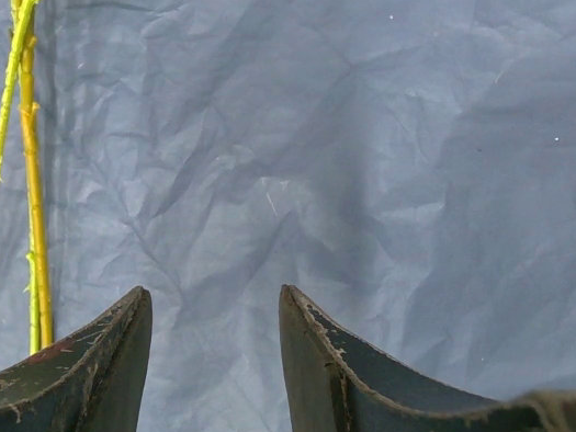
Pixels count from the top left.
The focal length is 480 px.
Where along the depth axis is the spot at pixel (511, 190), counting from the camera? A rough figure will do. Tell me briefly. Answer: In camera coordinates, the spot at pixel (511, 190) has a depth of 0.19 m.
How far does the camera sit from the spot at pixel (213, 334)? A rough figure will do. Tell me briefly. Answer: The range from the camera to the spot at pixel (213, 334) is 0.22 m.
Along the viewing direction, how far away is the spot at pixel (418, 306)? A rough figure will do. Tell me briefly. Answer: In camera coordinates, the spot at pixel (418, 306) has a depth of 0.19 m.
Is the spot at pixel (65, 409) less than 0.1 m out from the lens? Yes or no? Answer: Yes.
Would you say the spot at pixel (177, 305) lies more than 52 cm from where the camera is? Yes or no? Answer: No.
